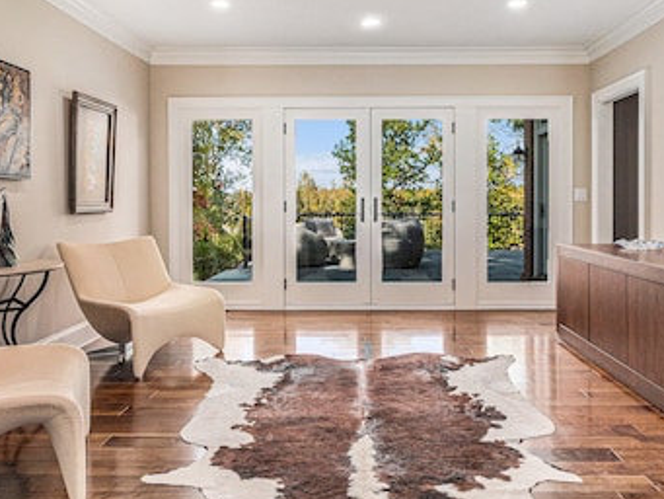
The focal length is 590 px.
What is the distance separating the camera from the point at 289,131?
562cm

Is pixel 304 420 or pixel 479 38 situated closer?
pixel 304 420

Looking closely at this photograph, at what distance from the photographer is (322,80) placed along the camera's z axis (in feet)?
18.3

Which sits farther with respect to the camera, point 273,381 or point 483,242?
point 483,242

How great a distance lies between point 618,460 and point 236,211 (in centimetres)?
411

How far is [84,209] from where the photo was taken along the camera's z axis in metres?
4.38

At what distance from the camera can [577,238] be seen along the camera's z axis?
552 centimetres

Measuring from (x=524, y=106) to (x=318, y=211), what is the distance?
2229 millimetres

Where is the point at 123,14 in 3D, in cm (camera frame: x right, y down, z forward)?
(-161, -184, 453)

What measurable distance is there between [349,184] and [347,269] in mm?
835

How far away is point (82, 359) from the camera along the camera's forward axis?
265 cm

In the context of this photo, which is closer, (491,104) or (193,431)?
(193,431)

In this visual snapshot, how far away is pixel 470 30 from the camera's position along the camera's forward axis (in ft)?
15.7

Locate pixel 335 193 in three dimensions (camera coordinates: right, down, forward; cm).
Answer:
(5, -55, 570)

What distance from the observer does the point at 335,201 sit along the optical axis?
5.71 meters

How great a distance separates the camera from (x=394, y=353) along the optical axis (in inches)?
166

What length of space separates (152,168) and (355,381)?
322 cm

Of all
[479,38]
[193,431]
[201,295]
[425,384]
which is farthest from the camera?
[479,38]

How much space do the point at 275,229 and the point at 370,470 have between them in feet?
11.6

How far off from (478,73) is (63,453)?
185 inches

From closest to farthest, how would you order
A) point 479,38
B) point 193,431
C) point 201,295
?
point 193,431
point 201,295
point 479,38

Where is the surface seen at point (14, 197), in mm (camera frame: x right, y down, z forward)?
(-1894, -324, 3641)

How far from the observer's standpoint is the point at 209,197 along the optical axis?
581 centimetres
